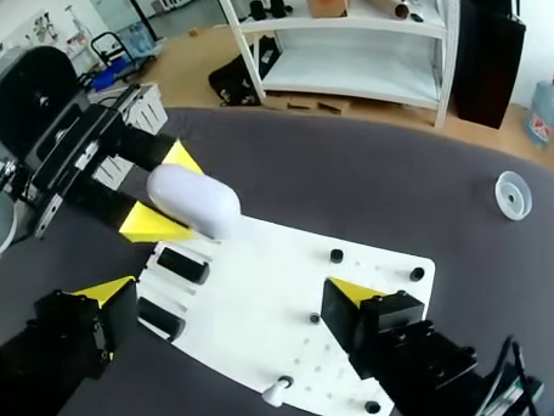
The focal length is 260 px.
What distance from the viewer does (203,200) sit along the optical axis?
11.9cm

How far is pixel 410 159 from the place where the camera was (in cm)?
28.0

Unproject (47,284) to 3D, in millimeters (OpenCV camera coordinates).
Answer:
(-373, 138, 288)

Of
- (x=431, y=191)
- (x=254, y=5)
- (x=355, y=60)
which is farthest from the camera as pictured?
(x=355, y=60)

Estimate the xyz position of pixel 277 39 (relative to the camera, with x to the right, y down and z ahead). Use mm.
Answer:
(47, -1234, 1608)

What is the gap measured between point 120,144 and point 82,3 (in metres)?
4.67

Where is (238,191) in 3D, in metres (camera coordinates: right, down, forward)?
(-0.046, -0.020, 0.309)

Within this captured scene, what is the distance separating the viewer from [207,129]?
1.277 ft

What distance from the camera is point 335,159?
0.30 meters

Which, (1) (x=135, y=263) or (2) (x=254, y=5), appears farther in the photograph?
(2) (x=254, y=5)

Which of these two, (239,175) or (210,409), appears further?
(239,175)

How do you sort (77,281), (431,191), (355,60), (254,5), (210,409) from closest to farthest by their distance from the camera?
(210,409) < (431,191) < (77,281) < (254,5) < (355,60)

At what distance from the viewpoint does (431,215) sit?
0.24 meters

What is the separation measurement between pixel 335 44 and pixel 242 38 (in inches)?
28.22

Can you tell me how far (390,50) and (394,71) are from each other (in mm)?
248

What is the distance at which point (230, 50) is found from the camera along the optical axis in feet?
7.29

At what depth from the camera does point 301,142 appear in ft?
1.08

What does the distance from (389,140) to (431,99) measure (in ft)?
3.88

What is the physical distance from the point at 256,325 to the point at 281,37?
6.332 feet

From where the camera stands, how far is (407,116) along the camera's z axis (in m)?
1.29

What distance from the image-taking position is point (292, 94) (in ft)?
5.06

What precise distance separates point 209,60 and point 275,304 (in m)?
2.61

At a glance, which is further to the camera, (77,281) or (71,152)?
(77,281)
